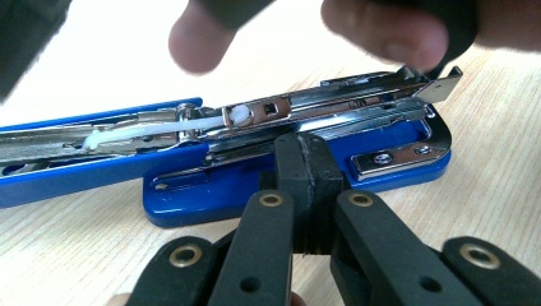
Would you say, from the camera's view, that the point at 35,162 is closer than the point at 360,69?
Yes

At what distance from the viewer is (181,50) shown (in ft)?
0.238

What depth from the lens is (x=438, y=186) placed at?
12.0 centimetres

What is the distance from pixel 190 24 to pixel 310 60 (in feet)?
0.376

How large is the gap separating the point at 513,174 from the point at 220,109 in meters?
0.131

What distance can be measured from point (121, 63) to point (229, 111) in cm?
11.1

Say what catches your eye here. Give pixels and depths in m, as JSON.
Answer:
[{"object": "blue stapler", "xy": [241, 191], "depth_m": 0.109}]

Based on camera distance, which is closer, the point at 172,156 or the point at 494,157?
the point at 172,156

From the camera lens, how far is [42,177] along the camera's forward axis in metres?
0.088

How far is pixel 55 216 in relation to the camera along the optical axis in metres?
0.116

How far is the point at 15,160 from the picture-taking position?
0.299ft

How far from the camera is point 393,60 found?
0.228 ft

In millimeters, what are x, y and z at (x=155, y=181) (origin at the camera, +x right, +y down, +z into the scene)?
(-44, 11, 106)

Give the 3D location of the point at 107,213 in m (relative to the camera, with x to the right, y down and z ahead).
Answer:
(-0.069, 0.025, 0.116)

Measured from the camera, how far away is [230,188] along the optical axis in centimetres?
11.0

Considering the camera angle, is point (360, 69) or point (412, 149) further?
point (360, 69)

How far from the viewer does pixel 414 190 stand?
12.0 cm

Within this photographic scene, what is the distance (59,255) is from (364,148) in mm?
130
